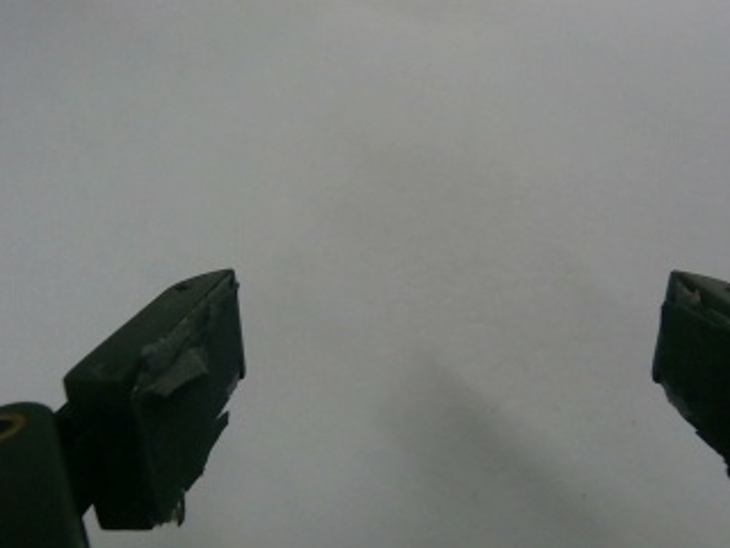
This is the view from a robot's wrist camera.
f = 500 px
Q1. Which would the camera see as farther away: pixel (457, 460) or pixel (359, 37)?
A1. Pixel (359, 37).

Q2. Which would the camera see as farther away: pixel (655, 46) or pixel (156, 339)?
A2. Pixel (655, 46).

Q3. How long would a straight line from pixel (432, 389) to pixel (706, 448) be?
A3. 82 mm.

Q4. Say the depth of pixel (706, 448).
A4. 138 mm.

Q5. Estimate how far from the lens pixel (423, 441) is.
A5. 142 mm.

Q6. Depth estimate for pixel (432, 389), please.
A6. 149 mm.

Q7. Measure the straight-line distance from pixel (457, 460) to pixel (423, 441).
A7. 11 mm.

